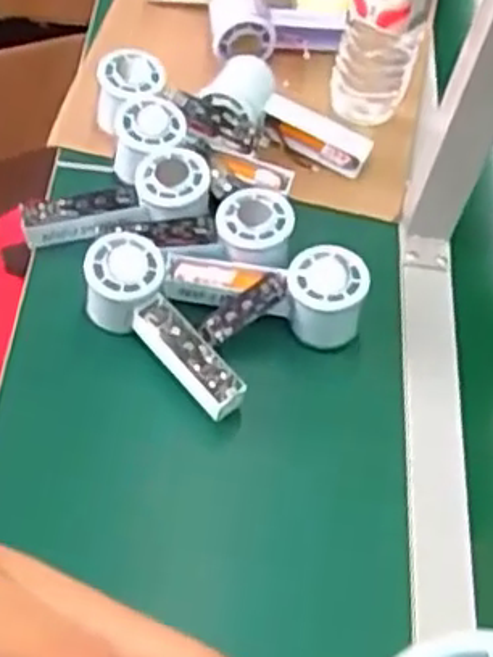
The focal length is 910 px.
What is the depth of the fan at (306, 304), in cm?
68.1
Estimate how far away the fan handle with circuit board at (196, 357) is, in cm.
65.4
